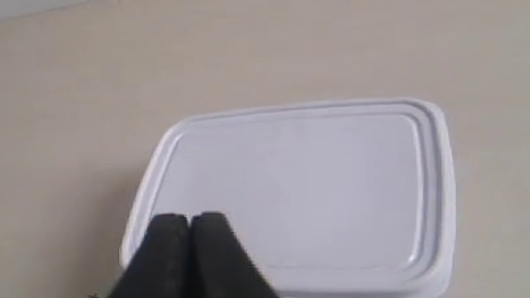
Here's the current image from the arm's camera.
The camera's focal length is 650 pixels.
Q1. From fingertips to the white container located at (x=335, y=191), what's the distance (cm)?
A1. 26.4 cm

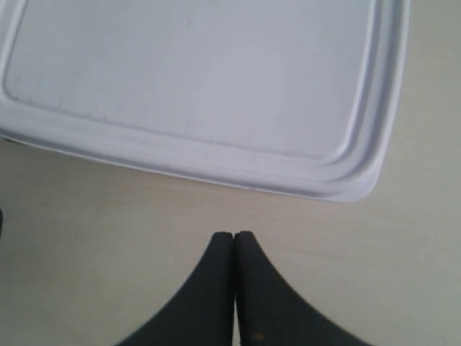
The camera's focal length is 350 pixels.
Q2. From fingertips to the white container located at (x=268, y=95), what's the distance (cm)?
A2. 7.4 cm

